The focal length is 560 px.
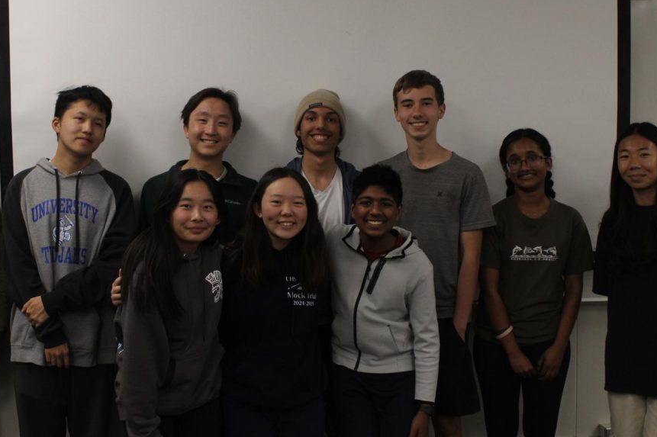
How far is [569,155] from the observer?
2.46 m

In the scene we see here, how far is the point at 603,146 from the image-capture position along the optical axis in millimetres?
2469

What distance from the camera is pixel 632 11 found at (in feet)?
8.24

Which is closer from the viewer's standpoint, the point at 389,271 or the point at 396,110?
the point at 389,271

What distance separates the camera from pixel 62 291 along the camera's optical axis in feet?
6.10

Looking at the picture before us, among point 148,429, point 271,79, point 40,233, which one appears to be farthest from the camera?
point 271,79

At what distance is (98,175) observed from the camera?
6.62ft

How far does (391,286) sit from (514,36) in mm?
1275

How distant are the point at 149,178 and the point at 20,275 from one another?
0.63 m

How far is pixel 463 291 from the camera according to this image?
208cm

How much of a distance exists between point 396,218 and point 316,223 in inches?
10.8

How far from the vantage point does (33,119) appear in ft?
7.13

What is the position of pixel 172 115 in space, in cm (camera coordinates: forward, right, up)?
(227, -64, 42)

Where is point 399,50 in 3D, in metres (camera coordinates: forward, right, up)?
(2.35, 0.29, 0.70)

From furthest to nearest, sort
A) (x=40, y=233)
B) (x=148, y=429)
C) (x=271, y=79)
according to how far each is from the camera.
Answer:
(x=271, y=79)
(x=40, y=233)
(x=148, y=429)

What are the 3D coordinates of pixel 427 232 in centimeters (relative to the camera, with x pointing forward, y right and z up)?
(208, 36, -5)

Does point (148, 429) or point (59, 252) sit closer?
point (148, 429)

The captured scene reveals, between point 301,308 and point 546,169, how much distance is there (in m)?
1.14

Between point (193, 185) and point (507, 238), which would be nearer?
point (193, 185)

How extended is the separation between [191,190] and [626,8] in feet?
6.53

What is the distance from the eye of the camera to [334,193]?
6.89ft

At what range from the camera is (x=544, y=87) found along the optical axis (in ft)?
7.96

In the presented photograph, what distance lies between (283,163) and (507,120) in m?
0.96
